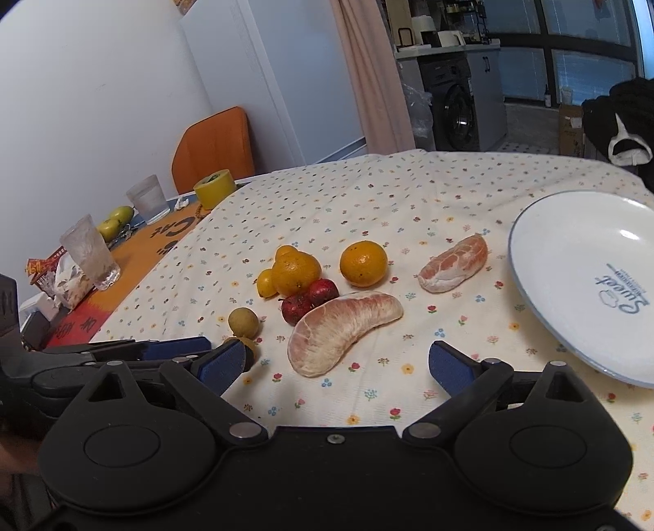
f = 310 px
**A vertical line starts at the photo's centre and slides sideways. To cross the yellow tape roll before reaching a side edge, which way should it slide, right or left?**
left

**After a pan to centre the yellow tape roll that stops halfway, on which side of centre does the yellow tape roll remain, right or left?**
left

